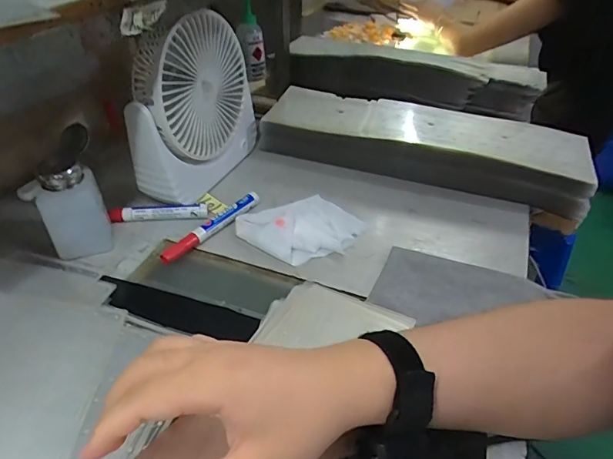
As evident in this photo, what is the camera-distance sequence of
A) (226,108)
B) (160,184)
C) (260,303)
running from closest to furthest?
(260,303) < (160,184) < (226,108)

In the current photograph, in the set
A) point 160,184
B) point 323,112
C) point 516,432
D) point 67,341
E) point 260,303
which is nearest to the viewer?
point 516,432

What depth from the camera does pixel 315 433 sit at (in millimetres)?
228

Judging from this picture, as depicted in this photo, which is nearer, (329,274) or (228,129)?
(329,274)

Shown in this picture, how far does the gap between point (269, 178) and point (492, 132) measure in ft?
1.007

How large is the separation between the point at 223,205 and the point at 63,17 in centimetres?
28.6

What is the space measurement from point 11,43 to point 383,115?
45.7 cm

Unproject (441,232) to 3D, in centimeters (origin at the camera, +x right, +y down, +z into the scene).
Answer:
(15.8, 0.4, 50.8)

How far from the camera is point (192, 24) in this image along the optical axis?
461 millimetres

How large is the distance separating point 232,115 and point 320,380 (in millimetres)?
426

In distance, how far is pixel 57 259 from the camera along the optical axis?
45.2 centimetres

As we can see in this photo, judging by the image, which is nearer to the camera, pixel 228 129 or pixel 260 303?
pixel 260 303

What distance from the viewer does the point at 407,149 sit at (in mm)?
559

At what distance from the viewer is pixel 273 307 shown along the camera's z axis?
409 millimetres

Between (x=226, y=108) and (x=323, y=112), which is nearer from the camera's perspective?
(x=226, y=108)

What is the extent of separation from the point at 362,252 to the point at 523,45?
1055 mm

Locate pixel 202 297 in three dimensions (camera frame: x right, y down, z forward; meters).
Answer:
(-0.102, 0.067, 0.426)

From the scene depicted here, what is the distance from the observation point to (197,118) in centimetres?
51.7

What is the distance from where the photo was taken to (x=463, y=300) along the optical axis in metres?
0.423

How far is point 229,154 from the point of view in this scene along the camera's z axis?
1.924ft

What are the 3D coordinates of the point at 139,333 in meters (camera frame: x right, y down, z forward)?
(-0.148, 0.093, 0.386)

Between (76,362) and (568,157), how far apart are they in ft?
1.891

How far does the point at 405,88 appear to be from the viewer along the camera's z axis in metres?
0.726
